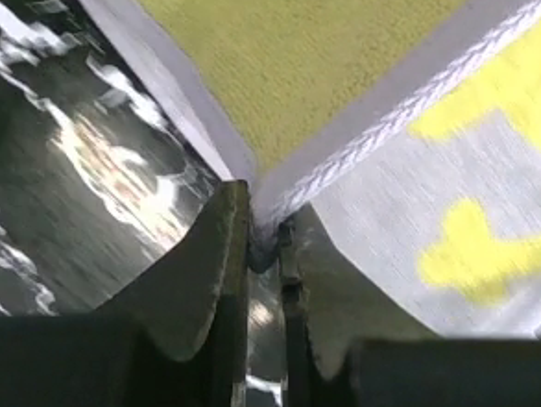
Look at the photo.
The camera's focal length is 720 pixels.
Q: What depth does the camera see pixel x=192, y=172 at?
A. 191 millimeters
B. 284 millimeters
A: B. 284 millimeters
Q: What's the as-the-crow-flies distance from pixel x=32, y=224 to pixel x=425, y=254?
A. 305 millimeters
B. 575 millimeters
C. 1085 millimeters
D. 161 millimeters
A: D. 161 millimeters
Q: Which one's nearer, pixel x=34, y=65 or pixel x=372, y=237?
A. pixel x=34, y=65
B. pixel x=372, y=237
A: A. pixel x=34, y=65
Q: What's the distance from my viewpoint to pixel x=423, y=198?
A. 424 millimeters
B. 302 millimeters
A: B. 302 millimeters
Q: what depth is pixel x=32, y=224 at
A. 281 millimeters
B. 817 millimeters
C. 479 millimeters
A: A. 281 millimeters
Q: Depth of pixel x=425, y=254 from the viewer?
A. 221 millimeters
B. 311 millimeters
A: B. 311 millimeters
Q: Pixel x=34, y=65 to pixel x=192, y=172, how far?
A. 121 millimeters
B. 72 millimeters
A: B. 72 millimeters
